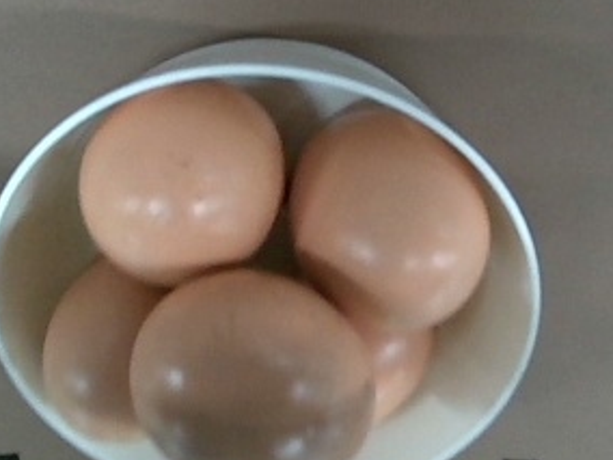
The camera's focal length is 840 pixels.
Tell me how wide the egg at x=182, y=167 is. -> 42 millimetres.
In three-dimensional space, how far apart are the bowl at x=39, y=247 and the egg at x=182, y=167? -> 53 millimetres.
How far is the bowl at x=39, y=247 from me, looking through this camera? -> 192 millimetres.
